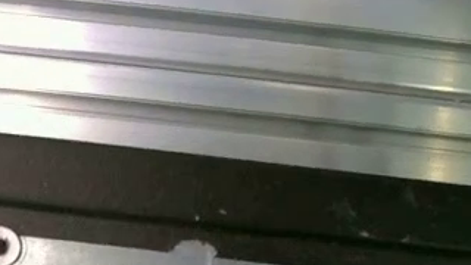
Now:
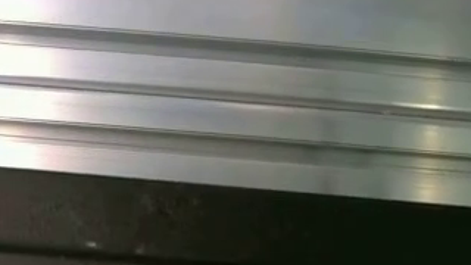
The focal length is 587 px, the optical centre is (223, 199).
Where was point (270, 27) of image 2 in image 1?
[346, 12]
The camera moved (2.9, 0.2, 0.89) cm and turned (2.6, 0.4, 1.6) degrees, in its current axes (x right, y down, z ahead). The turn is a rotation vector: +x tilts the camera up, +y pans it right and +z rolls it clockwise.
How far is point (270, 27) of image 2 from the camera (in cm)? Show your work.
Same point in image 1: (346, 12)
Lens distortion: small
Corrected for the turn = (346, 12) rotated by (-2.6, -0.4, -1.6) degrees = (335, 38)
Shift in x = 335 - 270 = 65 px
Pixels from centre = 335 - 223 = 112 px
Depth = (focal length · move right - pixels from centre · move ahead) / shift = (587 · 2.9 - 112 · 0.89) / 65 = (1702.3 - 99.68) / 65 = 1602.62 / 65 = 24.7 cm
